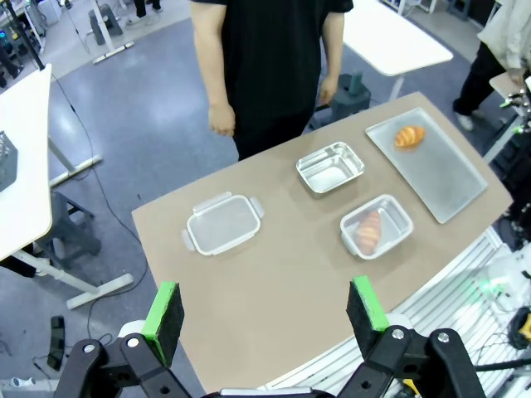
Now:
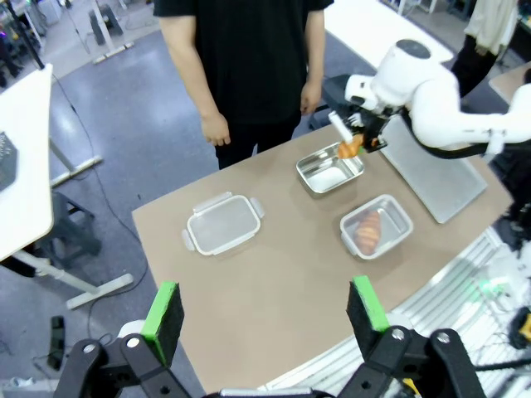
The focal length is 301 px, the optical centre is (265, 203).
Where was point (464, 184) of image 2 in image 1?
[464, 184]
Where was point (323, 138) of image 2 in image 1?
[324, 137]
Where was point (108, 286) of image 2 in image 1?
[108, 286]
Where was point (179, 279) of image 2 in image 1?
[179, 279]
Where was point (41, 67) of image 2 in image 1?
[41, 67]
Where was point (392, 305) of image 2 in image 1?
[391, 305]
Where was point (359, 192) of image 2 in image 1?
[359, 192]
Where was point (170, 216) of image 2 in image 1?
[170, 216]
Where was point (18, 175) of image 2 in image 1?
[18, 175]
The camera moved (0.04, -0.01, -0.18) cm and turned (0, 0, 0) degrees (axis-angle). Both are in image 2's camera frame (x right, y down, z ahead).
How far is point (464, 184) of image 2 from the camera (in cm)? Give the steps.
Match in image 1: (464, 184)
Lens distortion: too large to triangulate
Depth by eye ≈ 88.6 cm
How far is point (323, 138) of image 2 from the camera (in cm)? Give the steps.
Match in image 1: (324, 137)
Lens distortion: small
Corrected for the turn = (324, 137) rotated by (0, 0, 0) degrees = (324, 137)
Disparity in x = 324 − 323 = 1 px, too small to triangulate
Depth by eye ≈ 97.2 cm
